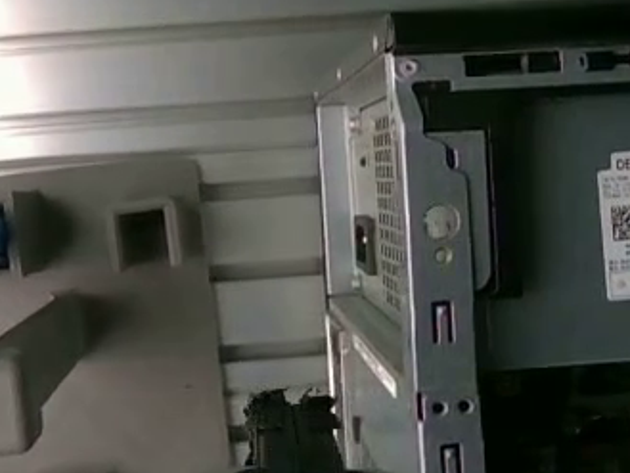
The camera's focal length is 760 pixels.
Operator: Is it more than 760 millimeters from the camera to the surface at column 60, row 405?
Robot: No
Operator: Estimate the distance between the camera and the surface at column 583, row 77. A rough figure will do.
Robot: 212 millimeters
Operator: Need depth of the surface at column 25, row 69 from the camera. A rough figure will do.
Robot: 354 millimeters
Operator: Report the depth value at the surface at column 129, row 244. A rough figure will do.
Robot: 338 millimeters
